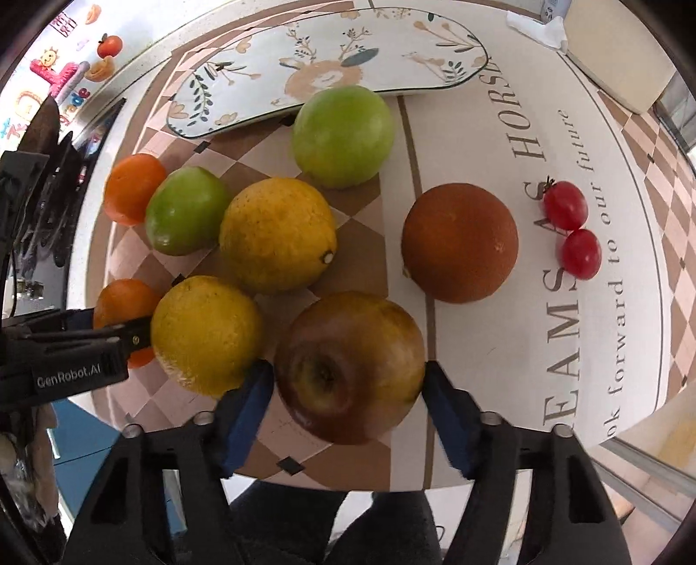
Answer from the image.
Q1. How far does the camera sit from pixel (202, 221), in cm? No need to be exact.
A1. 13

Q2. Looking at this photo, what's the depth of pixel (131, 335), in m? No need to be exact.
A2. 0.11

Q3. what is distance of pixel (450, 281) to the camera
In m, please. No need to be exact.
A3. 0.10

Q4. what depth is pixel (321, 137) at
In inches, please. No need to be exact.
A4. 4

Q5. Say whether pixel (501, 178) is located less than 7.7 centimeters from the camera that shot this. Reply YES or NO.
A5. NO

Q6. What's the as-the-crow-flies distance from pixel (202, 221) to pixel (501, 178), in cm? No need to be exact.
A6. 18

